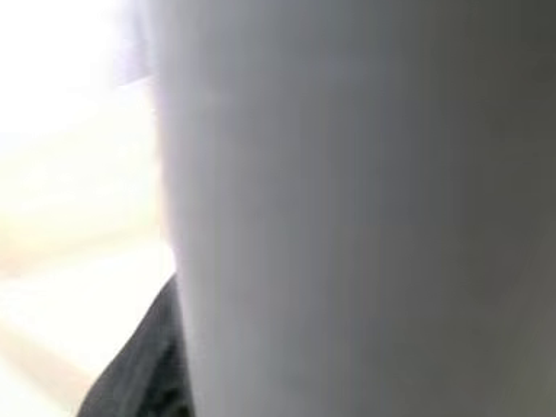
Pixel [260, 141] sits 0.052 m from the camera.
The distance between the camera and pixel [291, 289] comes out to 0.056 m.
The camera is separated from pixel [103, 375] by 0.070 m.
Of pixel [174, 378] and pixel [498, 83], the camera is farther from pixel [174, 378].
distance from pixel [163, 361] to pixel [244, 148] is roughly 0.028 m
The depth of pixel [244, 148] is 0.053 m.
